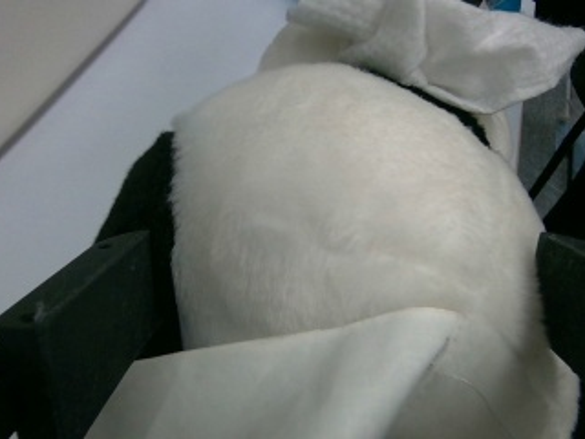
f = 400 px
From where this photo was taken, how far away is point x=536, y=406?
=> 82 millimetres
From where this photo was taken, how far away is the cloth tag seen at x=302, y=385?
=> 69 millimetres
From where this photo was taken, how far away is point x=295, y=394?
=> 69 millimetres
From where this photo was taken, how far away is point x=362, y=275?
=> 78 millimetres
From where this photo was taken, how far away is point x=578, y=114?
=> 1452 millimetres
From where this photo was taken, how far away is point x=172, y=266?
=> 92 millimetres
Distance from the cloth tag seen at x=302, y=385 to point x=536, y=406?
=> 53 millimetres
